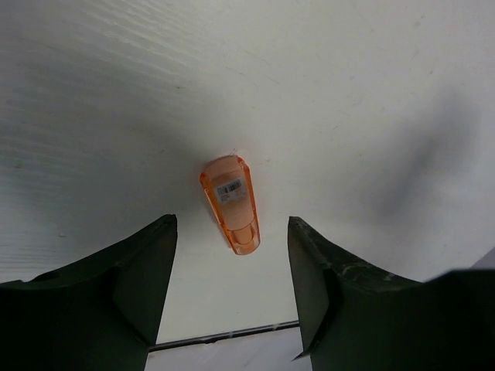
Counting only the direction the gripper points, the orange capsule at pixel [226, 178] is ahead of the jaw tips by 1.0 inches.
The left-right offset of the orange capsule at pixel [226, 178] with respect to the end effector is 0.1 inches to the left.
